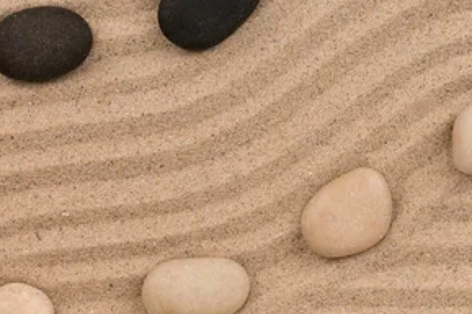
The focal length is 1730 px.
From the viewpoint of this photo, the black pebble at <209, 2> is 21 in away.
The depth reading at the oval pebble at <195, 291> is 21 in.
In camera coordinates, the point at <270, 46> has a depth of 22 in.
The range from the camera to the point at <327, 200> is 21 in.
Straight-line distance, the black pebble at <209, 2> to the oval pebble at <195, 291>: 4 in.
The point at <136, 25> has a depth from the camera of 22 in.
